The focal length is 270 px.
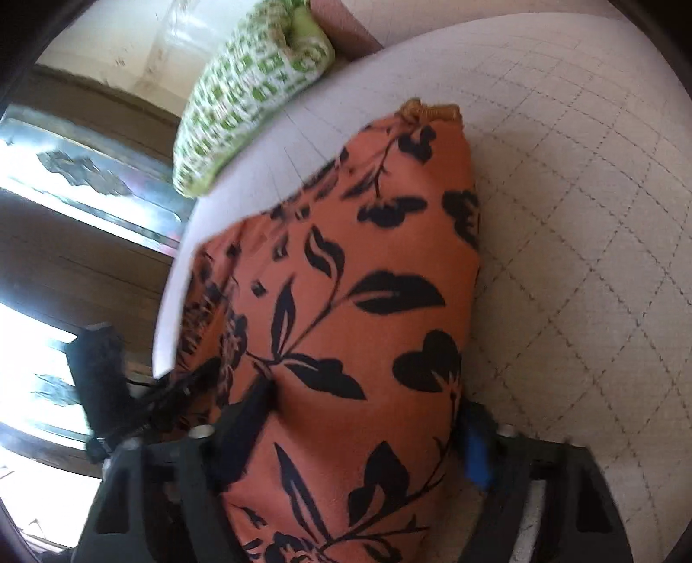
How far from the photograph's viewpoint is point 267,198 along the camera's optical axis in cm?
26.1

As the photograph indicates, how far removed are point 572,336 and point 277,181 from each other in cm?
28.5

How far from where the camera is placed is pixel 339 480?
2.88 inches

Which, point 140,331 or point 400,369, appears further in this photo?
point 140,331

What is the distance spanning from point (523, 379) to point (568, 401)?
0.02m

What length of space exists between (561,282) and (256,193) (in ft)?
1.02

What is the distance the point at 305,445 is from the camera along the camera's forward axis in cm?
8.3

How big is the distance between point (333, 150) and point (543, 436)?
0.25 m

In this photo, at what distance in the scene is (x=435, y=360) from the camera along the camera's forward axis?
80 mm

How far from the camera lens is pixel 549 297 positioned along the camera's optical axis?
0.291 feet

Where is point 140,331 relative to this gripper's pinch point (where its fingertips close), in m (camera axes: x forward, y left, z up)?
(0.619, 0.753, -0.052)

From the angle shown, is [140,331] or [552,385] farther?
[140,331]

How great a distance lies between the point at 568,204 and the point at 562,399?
88 mm

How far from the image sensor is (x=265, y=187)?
276 mm

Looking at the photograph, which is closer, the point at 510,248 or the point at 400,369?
the point at 400,369

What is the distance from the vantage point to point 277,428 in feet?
0.31

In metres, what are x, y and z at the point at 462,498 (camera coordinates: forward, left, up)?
(0.084, -0.047, -0.080)

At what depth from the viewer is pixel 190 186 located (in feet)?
1.72

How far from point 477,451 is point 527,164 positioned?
0.14m

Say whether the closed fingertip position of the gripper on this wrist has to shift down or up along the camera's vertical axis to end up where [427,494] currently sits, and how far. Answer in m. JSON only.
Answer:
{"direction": "down", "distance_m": 0.028}

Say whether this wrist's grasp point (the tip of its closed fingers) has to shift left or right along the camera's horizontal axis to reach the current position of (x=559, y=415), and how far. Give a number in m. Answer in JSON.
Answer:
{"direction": "right", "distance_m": 0.079}

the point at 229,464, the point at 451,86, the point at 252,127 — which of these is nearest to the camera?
the point at 229,464

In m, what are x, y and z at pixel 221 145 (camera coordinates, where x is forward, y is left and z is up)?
(0.422, 0.258, 0.324)

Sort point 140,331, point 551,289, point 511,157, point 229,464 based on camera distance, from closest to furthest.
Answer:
point 229,464 < point 551,289 < point 511,157 < point 140,331

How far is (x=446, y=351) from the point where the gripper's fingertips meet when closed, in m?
0.06

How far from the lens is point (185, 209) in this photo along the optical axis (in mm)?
833

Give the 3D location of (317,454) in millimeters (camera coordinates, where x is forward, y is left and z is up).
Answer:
(80, 11, -49)
